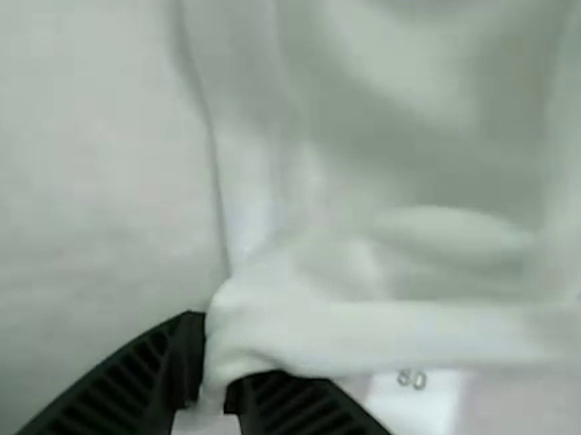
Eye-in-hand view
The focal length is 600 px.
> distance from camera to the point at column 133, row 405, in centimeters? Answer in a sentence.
The distance from the camera to the point at column 133, row 405 is 11 centimeters.
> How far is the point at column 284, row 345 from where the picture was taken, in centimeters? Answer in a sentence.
The camera is separated from the point at column 284, row 345 by 13 centimeters.
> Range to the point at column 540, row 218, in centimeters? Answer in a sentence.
In camera coordinates, the point at column 540, row 218 has a depth of 14 centimeters.
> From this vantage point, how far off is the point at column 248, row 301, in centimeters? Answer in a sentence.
From the viewpoint of this photo, the point at column 248, row 301 is 14 centimeters away.
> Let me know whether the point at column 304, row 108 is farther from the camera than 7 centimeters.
Yes.
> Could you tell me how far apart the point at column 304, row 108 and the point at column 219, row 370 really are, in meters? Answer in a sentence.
A straight line from the point at column 304, row 108 to the point at column 219, row 370 would be 0.06 meters long.
